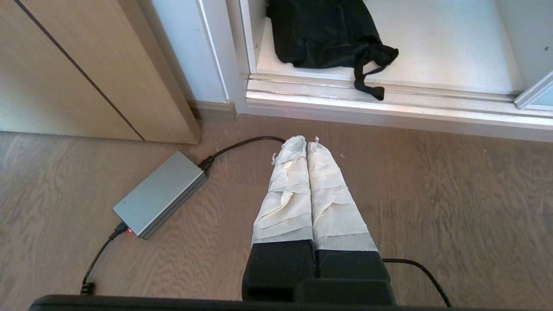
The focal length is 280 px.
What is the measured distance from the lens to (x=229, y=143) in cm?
83.1

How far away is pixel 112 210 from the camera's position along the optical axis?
69.5 cm

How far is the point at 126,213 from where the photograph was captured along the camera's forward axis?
27.01 inches

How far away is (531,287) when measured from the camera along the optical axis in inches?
25.78

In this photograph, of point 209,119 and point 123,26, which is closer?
point 123,26

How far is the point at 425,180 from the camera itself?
77.4 cm

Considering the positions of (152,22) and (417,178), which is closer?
(152,22)

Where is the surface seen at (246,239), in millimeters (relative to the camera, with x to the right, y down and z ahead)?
(-82, 203, 710)

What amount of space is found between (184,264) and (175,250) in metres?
0.04

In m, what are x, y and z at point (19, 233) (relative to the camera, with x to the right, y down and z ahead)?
(-0.687, 0.195, 0.730)

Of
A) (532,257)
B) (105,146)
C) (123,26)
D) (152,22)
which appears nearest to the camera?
(123,26)

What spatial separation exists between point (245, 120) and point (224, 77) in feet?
0.58

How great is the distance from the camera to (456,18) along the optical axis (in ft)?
3.06

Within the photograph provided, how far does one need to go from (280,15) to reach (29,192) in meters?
0.89

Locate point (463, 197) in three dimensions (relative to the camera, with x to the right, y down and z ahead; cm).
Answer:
(50.3, 10.2, 75.2)

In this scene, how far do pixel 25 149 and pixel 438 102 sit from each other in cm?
124.0

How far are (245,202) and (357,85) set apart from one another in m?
0.46

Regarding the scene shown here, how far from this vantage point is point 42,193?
0.78 m

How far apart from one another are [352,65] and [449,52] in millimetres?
324

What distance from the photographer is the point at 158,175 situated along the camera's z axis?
2.394ft

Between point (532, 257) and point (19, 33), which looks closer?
point (19, 33)

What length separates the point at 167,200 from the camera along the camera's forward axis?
698 mm

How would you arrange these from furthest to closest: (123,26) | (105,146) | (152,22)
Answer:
(105,146) > (152,22) > (123,26)
